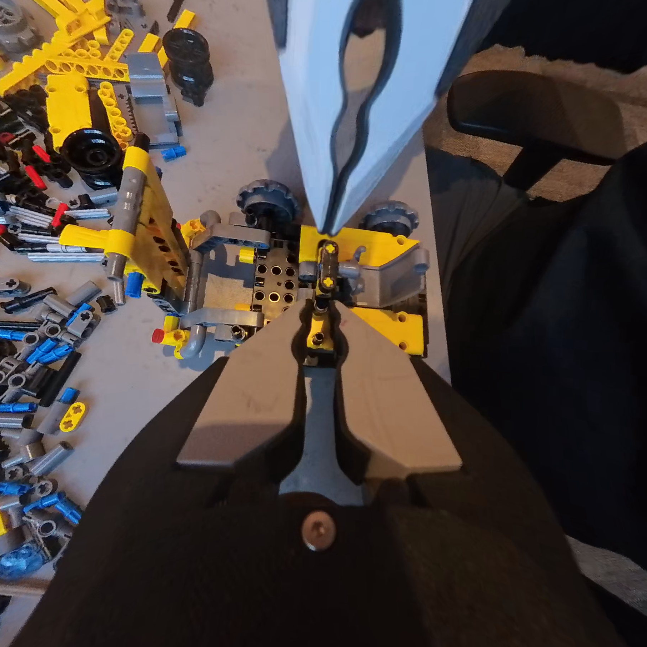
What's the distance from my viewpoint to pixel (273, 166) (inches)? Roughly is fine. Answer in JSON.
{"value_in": 9}
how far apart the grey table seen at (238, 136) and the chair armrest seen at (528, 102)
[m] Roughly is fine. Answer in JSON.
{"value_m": 0.34}
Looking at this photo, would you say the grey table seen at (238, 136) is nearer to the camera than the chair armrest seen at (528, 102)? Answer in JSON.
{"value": true}
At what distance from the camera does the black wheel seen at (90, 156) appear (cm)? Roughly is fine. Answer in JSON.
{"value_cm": 18}
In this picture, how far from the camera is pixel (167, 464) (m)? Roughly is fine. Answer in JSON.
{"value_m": 0.06}
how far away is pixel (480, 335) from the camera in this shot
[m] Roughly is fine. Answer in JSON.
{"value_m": 0.25}
